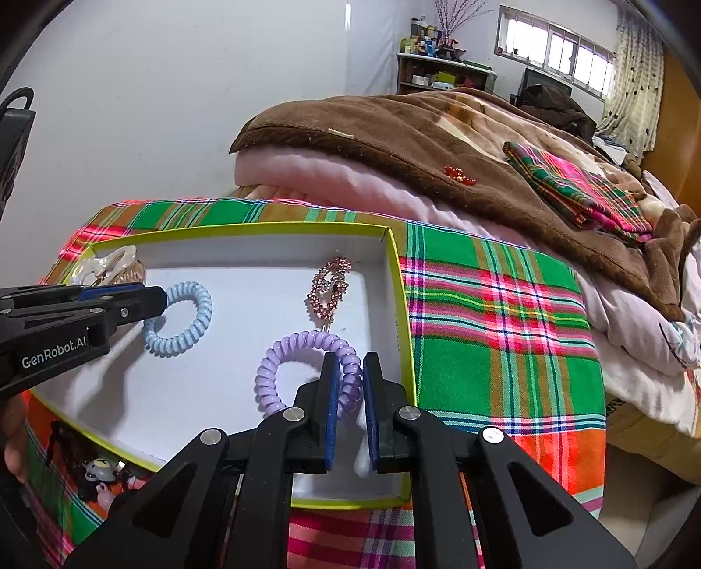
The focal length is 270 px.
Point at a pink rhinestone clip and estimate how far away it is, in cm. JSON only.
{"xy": [329, 285], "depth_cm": 17.2}
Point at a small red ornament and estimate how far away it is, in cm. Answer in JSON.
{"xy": [458, 174], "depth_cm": 35.2}
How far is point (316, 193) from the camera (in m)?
0.35
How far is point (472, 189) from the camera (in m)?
0.32
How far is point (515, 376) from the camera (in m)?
0.13
